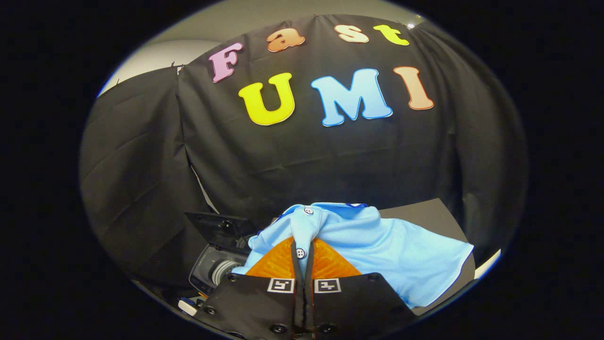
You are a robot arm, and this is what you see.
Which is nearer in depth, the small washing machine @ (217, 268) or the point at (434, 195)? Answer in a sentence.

Between the small washing machine @ (217, 268) and the point at (434, 195), the lens is nearest to the small washing machine @ (217, 268).

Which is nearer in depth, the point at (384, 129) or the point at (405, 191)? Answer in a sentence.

Between the point at (384, 129) and the point at (405, 191), the lens is nearest to the point at (384, 129).

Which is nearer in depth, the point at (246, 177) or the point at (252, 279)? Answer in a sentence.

Between the point at (246, 177) and the point at (252, 279), the lens is nearest to the point at (252, 279).

